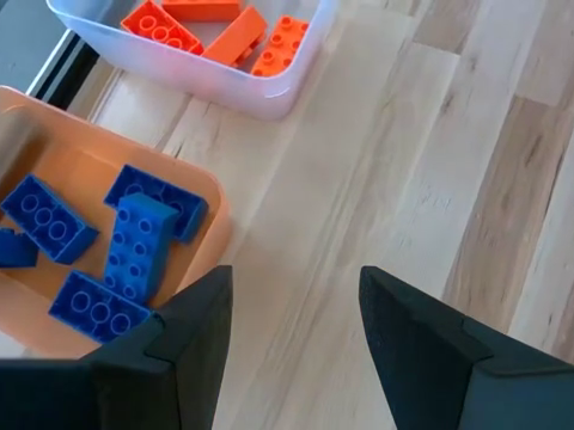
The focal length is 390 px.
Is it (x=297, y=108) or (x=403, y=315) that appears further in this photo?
(x=297, y=108)

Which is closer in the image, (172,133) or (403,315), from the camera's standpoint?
(403,315)

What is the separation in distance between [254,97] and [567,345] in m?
0.25

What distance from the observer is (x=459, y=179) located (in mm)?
277

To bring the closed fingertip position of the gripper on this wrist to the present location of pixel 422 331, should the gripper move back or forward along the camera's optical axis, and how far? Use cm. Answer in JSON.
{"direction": "back", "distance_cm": 3.5}

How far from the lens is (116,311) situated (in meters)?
0.24

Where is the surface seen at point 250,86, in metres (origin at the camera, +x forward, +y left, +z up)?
(0.244, 0.023, 0.081)

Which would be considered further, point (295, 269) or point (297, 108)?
point (297, 108)

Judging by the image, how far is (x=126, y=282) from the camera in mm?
245

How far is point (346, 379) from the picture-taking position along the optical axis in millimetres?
251

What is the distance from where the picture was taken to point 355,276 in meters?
0.27

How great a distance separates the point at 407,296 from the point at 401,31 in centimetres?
28.3

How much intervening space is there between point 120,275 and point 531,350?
233 mm

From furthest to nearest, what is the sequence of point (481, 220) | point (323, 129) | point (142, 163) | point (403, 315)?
point (323, 129) > point (481, 220) > point (142, 163) > point (403, 315)

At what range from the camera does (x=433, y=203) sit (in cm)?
27.4

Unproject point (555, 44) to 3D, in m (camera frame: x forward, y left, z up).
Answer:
(0.297, -0.200, 0.127)

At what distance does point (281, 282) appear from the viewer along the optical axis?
0.27 meters

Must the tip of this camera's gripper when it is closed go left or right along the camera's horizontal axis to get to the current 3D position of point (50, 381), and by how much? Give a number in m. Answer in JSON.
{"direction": "left", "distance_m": 0.026}

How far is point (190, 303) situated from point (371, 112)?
250mm

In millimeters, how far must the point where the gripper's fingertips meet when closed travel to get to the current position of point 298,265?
161

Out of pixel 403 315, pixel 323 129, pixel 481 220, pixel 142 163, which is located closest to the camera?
pixel 403 315

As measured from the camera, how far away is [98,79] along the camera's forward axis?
31.5 cm

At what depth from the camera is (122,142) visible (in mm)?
231

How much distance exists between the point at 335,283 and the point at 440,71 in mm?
180

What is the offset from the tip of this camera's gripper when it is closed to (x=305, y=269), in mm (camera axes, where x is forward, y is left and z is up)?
(160, -8, -18)

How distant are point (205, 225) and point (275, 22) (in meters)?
0.18

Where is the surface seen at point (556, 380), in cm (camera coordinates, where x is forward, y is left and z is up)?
(4.7, -3.2, -2.0)
